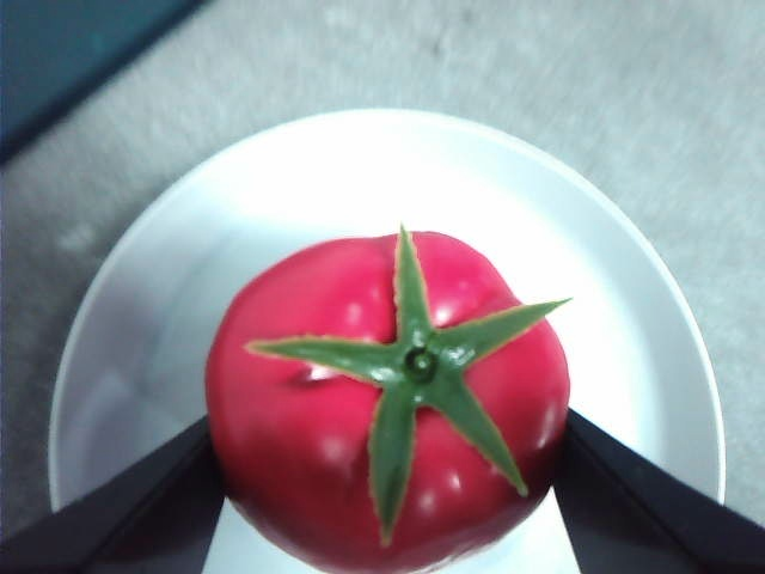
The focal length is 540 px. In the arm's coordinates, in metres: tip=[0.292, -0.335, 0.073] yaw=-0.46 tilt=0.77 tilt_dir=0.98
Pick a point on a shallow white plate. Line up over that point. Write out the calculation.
Shallow white plate: at (359, 179)
Going straight down, the gripper lands at: (395, 418)
Gap right in the picture ≈ -0.008 m
Gap up in the picture ≈ 0.088 m
Picture right, in the arm's axes = (cos(yaw), sin(yaw)) = (cos(-0.46), sin(-0.46)) = (0.896, -0.444)
Picture up, in the arm's axes = (-sin(yaw), cos(yaw)) = (0.444, 0.896)
Move = gap right · picture right + gap up · picture up = -0.008 · (0.896, -0.444) + 0.088 · (0.444, 0.896) = (0.032, 0.082) m
Target = tip + move = (0.292, -0.335) + (0.032, 0.082) = (0.324, -0.253) m
Distance to move = √(0.032² + 0.082²) = 0.088 m
Already lined up (within 0.02 m)? 0.088 ≥ 0.02, so no
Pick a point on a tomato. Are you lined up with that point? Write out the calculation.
Tomato: at (383, 407)
Going straight down, the gripper lands at: (395, 418)
Gap right in the picture ≈ -0.005 m
Gap up in the picture ≈ -0.001 m
Picture right, in the arm's axes = (cos(yaw), sin(yaw)) = (cos(-0.46), sin(-0.46)) = (0.896, -0.444)
Picture up, in the arm's axes = (-sin(yaw), cos(yaw)) = (0.444, 0.896)
Move = gap right · picture right + gap up · picture up = -0.005 · (0.896, -0.444) + (-0.001) · (0.444, 0.896) = (-0.005, 0.001) m
Target = tip + move = (0.292, -0.335) + (-0.005, 0.001) = (0.287, -0.334) m
Distance to move = √((-0.005)² + 0.001²) = 0.005 m
Lined up (within 0.02 m)? 0.005 < 0.02, so yes
